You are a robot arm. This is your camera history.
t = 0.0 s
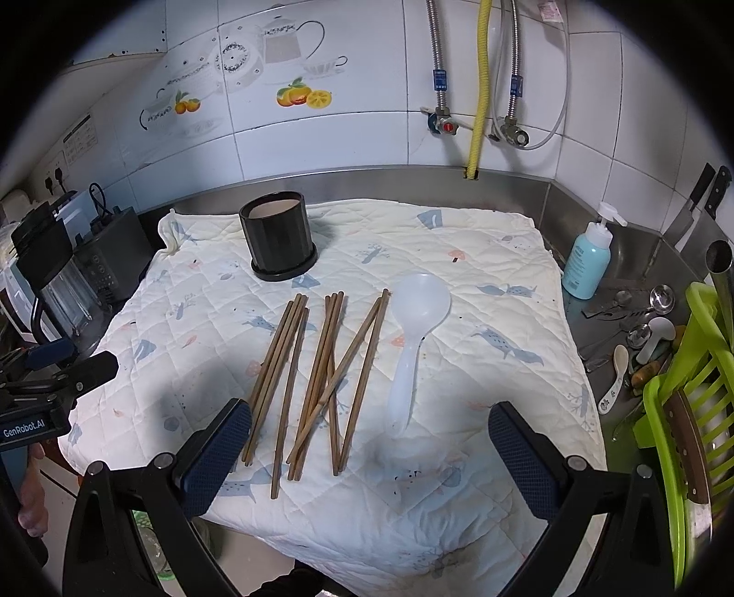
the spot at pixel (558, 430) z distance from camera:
9 in
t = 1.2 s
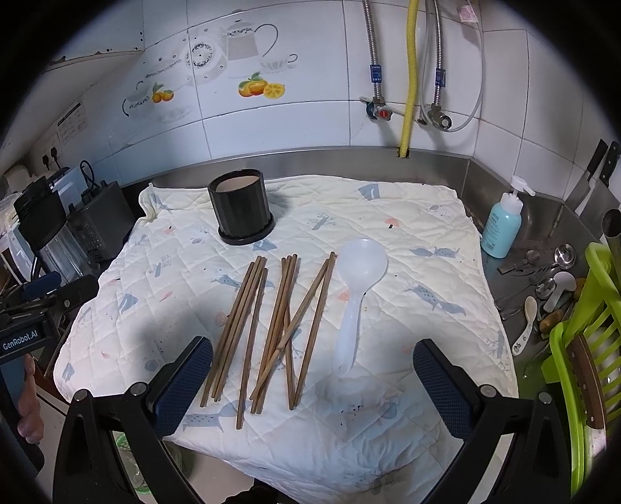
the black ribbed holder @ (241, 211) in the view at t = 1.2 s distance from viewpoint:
15 in
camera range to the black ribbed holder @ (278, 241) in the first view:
15 in
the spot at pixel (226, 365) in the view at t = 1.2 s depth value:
10 in
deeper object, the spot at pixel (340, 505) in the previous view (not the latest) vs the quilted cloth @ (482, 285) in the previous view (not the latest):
the quilted cloth @ (482, 285) in the previous view (not the latest)
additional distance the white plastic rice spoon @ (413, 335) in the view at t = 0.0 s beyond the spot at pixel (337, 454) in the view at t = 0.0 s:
4 in
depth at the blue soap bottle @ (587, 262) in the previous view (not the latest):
13 in
